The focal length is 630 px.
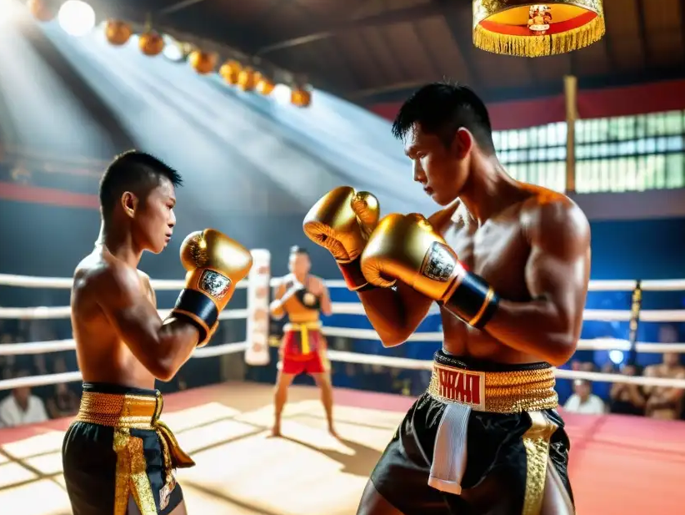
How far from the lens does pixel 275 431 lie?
170 inches

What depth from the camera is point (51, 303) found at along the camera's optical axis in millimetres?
7908

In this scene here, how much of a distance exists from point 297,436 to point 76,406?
2962mm

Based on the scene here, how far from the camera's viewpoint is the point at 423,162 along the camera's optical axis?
1.48m

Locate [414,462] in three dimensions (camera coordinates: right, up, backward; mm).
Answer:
(169, -480, -1474)

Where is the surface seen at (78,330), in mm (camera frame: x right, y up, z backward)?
(-651, -179, -1593)

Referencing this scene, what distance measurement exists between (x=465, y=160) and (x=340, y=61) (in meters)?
7.19

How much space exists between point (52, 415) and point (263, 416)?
2.22m

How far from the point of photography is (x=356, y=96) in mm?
8626

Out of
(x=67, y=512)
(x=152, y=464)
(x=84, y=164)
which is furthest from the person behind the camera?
(x=84, y=164)

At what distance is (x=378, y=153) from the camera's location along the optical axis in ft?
29.2

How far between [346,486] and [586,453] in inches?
62.9

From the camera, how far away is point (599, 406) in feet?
17.6

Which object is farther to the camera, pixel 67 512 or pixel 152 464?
pixel 67 512

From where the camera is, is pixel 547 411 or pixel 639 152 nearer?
pixel 547 411

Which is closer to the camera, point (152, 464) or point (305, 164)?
point (152, 464)

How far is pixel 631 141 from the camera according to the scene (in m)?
6.96

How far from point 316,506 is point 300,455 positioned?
0.89 meters

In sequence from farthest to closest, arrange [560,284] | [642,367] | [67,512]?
1. [642,367]
2. [67,512]
3. [560,284]

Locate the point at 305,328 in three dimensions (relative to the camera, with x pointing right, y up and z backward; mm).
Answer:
(-261, -502, -4503)

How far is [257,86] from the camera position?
7.01 m

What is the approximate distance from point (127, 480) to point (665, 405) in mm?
4978

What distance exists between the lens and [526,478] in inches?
51.3
